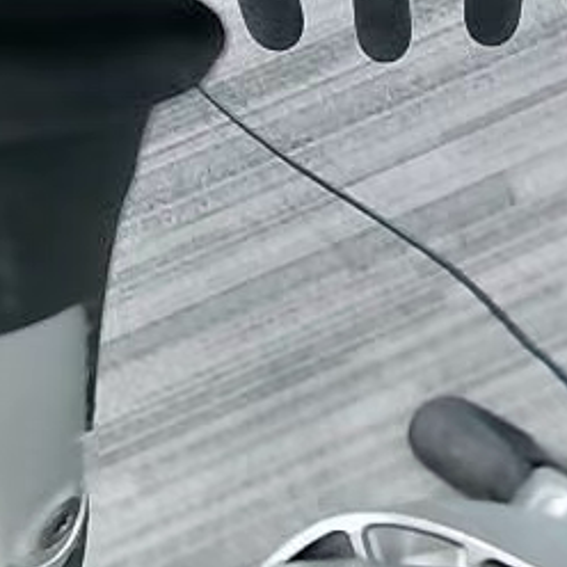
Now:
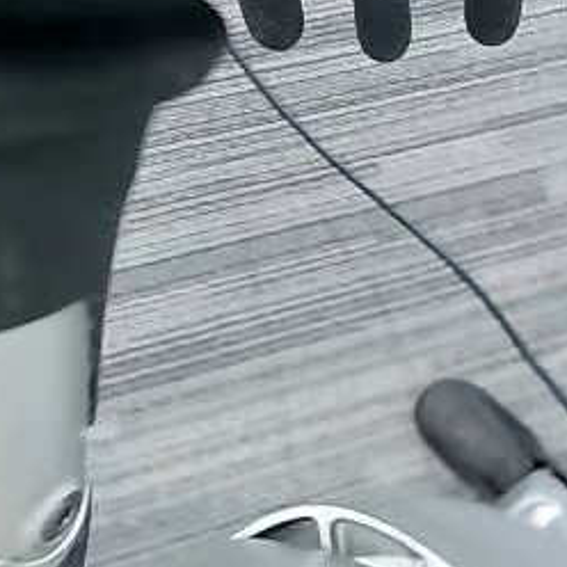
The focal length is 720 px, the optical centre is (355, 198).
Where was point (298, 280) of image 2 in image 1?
[280, 322]
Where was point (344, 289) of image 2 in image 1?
[324, 324]
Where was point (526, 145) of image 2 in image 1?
[485, 151]
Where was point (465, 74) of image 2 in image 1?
[413, 91]
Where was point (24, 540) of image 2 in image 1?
on the gripper
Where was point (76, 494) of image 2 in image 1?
on the gripper
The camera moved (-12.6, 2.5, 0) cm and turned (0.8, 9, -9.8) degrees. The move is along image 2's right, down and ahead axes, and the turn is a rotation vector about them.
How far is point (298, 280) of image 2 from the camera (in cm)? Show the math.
In image 1: (280, 322)
Lens distortion: small
With the camera's turn undone = (280, 322) rotated by (-0.8, -9, 9.8) degrees = (141, 311)
Shift in x = 141 - 298 = -157 px
Pixels from centre = 141 - 355 = -214 px
Depth = (focal length × move right - pixels from centre × move ahead) / shift = (720 × (-12.6) - (-214) × 0) / (-157) = (-9072 - 0) / (-157) = -9072 / (-157) = 57.8 cm
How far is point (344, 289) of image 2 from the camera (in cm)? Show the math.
In image 1: (324, 324)
Lens distortion: small
With the camera's turn undone = (324, 324) rotated by (-0.8, -9, 9.8) degrees = (187, 320)
Shift in x = 187 - 344 = -157 px
Pixels from centre = 187 - 355 = -168 px
Depth = (focal length × move right - pixels from centre × move ahead) / shift = (720 × (-12.6) - (-168) × 0) / (-157) = (-9072 - 0) / (-157) = -9072 / (-157) = 57.8 cm
